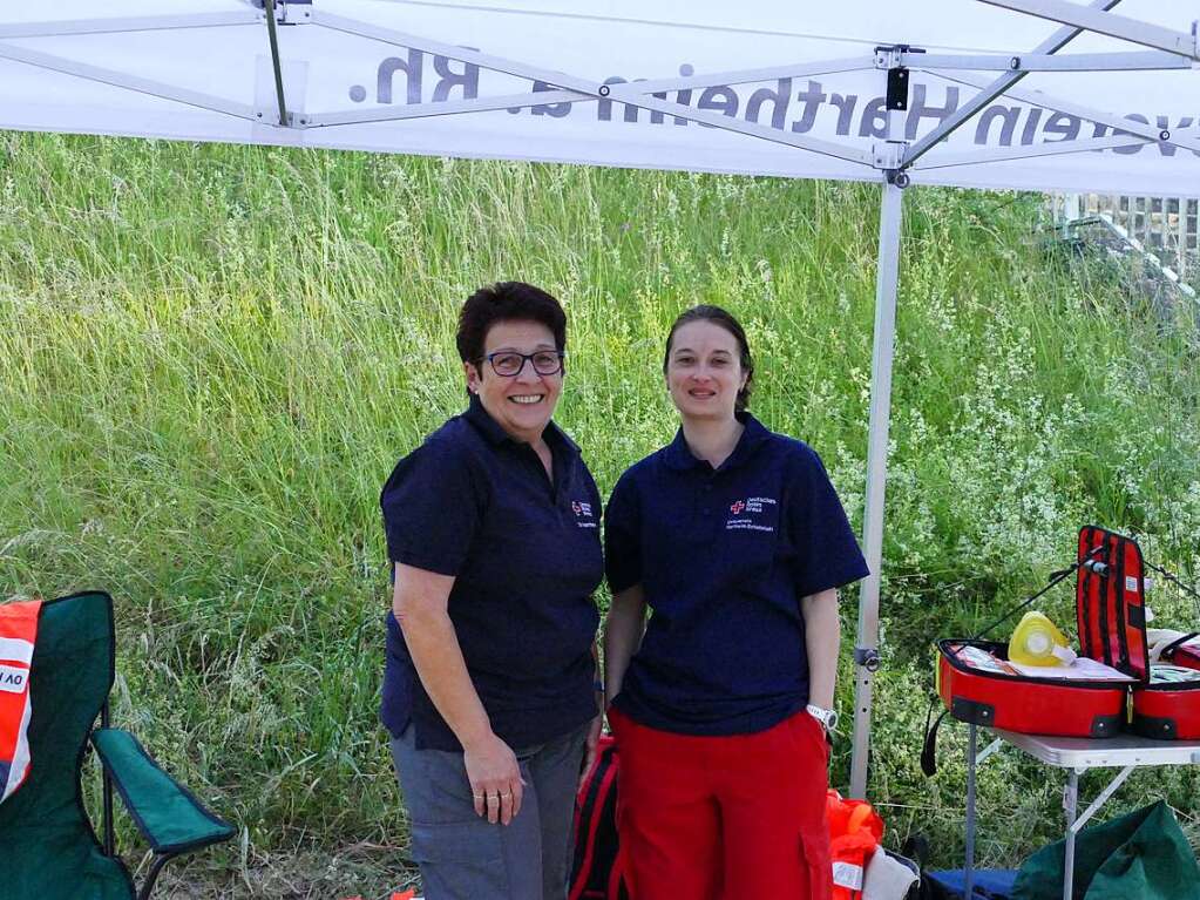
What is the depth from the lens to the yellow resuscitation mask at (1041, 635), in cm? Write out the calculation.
Edge pixels: (1007, 654), (1076, 654)
Real size across the view ≈ 15.3 cm
Size in pixels = 1076 - 1007 = 69 px
Focal length ≈ 1150 px
Distance from the camera = focal length * real size / size in pixels = 1150 * 15.3 / 69 = 255.0 cm
